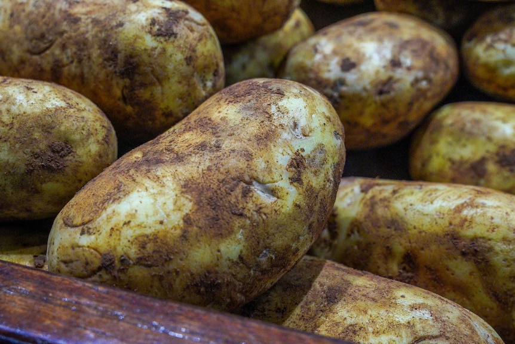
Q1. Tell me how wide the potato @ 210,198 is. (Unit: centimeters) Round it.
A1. roughly 7 cm

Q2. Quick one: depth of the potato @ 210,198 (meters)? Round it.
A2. roughly 0.25 m

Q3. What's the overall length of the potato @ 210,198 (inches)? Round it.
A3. roughly 5 in

